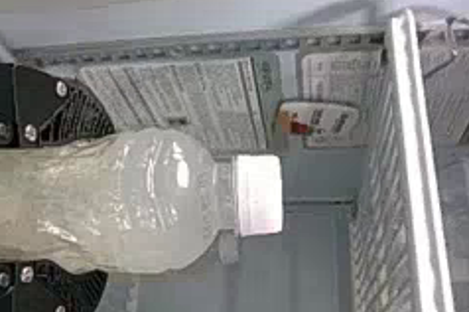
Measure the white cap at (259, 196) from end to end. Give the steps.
Physical size ≈ 2.9 cm
Edge pixels: (257, 157), (261, 234)
Apparent size = sqrt((261 - 257)^2 + (234 - 157)^2) = 77 px
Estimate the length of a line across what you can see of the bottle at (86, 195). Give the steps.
Physical size ≈ 4.4 cm
Edge pixels: (86, 143), (86, 269)
Apparent size = 269 - 143 = 126 px
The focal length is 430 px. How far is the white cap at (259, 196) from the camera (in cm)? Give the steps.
Distance = focal length * physical size / apparent size = 430 * 2.9 / 77 = 16.2 cm
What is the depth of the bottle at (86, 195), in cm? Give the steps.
Distance = focal length * physical size / apparent size = 430 * 4.4 / 126 = 15.0 cm
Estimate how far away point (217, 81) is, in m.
0.344
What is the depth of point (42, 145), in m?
0.142
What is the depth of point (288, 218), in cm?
57.4
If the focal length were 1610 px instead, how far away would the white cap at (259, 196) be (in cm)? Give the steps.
Distance = focal length * physical size / apparent size = 1610 * 2.9 / 77 = 60.6 cm
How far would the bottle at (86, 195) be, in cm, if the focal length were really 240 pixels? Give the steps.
Distance = focal length * physical size / apparent size = 240 * 4.4 / 126 = 8.4 cm
